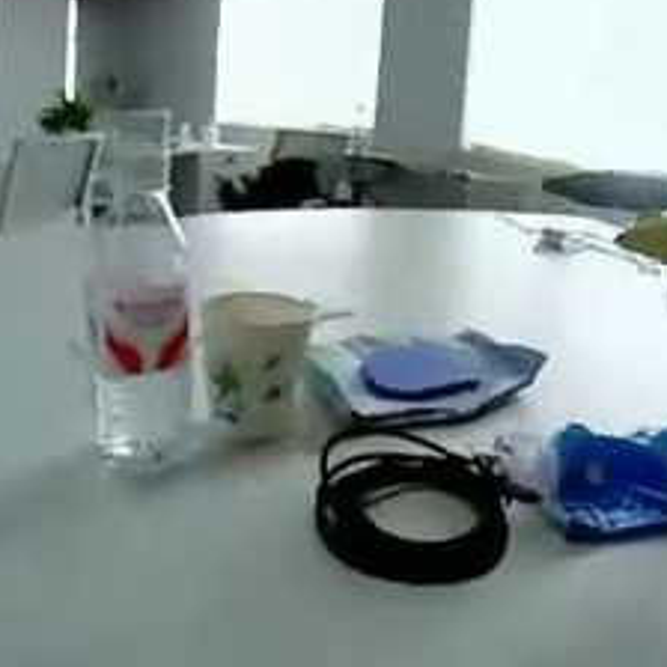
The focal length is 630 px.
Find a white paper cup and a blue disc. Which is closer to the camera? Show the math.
White paper cup: at (254, 332), depth ≈ 35.9 cm
Blue disc: at (418, 370), depth ≈ 48.5 cm
Depths: 35.9 < 48.5
Closer: white paper cup
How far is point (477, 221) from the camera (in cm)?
138.4
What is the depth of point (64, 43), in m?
4.907
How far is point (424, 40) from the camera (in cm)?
272.8
